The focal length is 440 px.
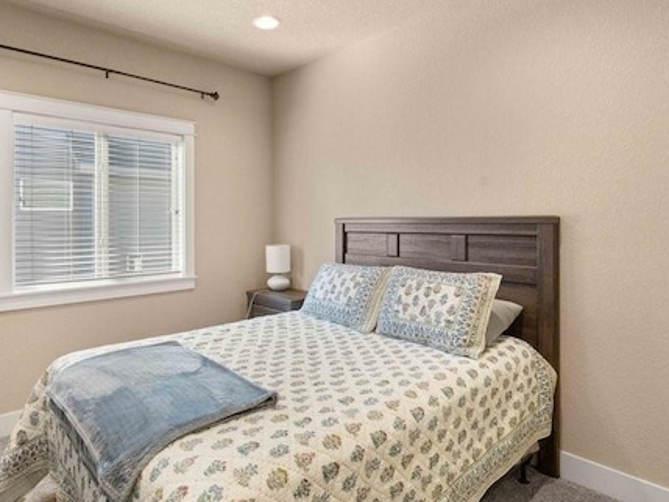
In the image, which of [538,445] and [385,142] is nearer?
[538,445]

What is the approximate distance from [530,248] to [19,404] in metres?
3.16

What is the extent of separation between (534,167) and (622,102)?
0.47 meters

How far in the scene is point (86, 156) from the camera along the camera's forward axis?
2.81 m

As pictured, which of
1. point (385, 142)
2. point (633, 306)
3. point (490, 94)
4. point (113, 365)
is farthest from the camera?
point (385, 142)

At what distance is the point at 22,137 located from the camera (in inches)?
99.1

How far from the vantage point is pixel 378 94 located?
3.07m

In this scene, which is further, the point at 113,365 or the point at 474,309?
the point at 474,309

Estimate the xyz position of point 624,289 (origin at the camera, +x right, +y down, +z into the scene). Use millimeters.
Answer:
(1339, 170, 2175)

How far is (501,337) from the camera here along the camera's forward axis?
7.86 ft

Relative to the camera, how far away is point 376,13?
8.85 feet

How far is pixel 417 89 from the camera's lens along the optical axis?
286 cm

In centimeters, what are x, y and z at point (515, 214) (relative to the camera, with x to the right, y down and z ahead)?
(98, -21, 248)

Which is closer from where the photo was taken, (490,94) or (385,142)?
(490,94)

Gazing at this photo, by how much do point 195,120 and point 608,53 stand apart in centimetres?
269

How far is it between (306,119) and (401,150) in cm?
102

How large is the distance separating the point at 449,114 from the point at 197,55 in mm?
2020

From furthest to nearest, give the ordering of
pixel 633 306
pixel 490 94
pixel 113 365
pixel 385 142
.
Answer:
1. pixel 385 142
2. pixel 490 94
3. pixel 633 306
4. pixel 113 365

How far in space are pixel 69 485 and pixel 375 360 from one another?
1.31m

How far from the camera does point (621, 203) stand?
84.5 inches

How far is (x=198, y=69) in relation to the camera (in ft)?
11.0

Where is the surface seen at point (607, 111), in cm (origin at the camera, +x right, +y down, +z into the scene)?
(128, -67, 215)

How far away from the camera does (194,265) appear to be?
342 centimetres
